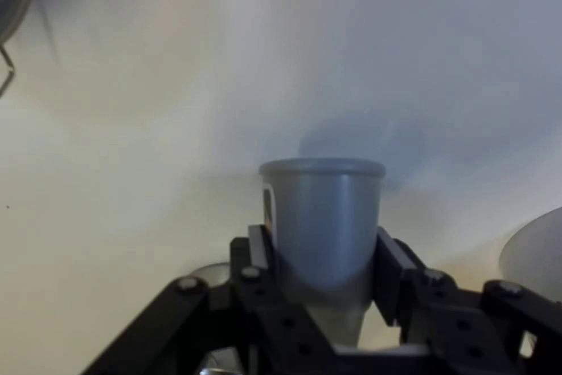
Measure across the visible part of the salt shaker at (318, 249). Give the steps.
Actual size ~ 3.6 cm
Edge pixels: (272, 244), (373, 255)
Size in pixels = sqrt((373 - 272)**2 + (255 - 244)**2) = 102 px
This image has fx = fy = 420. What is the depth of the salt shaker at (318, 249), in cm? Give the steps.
Distance = focal length * actual size / size in pixels = 420 * 3.6 / 102 = 14.8 cm
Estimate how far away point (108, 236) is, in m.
0.244
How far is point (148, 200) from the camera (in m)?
0.217
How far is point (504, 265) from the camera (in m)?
0.210
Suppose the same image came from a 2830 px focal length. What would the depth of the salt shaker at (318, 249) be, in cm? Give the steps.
Distance = focal length * actual size / size in pixels = 2830 * 3.6 / 102 = 99.9 cm
